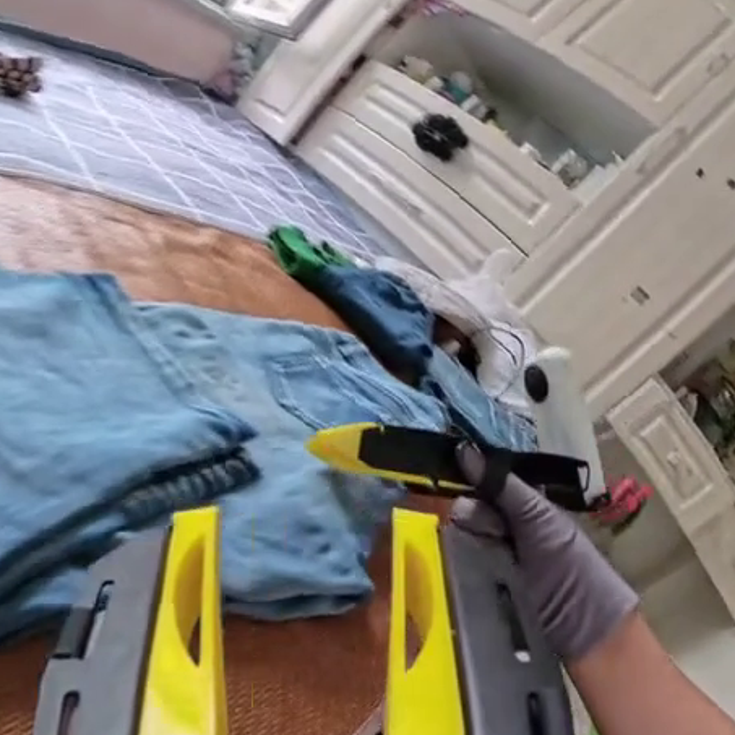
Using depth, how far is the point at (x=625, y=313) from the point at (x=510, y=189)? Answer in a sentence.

It comes to 0.71 m.

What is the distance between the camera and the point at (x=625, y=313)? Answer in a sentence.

I'd estimate 1.72 m.

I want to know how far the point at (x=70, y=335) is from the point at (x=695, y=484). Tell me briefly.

About 1.97 m.

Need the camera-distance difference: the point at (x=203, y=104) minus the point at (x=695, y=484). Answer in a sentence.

It's 0.86 m deeper.

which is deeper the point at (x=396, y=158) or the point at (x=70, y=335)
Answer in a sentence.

I'd go with the point at (x=396, y=158).

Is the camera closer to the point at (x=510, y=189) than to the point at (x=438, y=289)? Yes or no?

no

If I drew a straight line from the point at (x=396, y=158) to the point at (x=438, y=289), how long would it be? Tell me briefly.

1.02 m or so.

